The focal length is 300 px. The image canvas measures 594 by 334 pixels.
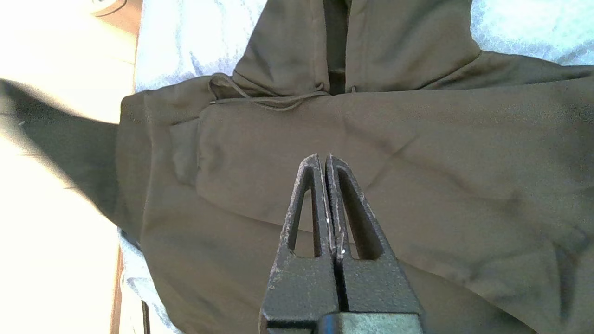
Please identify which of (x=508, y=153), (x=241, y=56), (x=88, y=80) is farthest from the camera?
(x=88, y=80)

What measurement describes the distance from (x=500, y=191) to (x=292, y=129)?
0.205 metres

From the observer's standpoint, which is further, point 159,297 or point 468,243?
point 159,297

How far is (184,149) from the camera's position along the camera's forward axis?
0.407m

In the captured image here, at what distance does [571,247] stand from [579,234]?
1.2 centimetres

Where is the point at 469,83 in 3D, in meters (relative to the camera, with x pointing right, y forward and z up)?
(0.157, 0.270, 0.078)

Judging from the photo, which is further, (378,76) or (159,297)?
(159,297)

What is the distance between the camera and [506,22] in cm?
25.9

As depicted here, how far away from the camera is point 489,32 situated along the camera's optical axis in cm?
26.4

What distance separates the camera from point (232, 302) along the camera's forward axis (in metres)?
0.391

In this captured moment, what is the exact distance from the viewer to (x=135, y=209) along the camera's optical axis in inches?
18.49

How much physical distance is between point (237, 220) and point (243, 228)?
14 mm

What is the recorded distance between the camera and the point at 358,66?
28.3 cm

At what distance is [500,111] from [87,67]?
4.013 feet

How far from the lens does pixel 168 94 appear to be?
1.353 feet

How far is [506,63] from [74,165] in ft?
1.970

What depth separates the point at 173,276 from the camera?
1.417 ft

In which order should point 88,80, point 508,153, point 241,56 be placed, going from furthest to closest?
point 88,80 → point 241,56 → point 508,153

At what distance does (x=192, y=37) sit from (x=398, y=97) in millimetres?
290

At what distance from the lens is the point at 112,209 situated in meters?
0.477

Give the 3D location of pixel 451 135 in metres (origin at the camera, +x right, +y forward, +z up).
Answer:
(0.135, 0.261, 0.029)

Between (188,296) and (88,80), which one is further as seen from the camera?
(88,80)

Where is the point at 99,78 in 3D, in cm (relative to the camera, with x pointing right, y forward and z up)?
(-72.5, 106.0, 32.5)
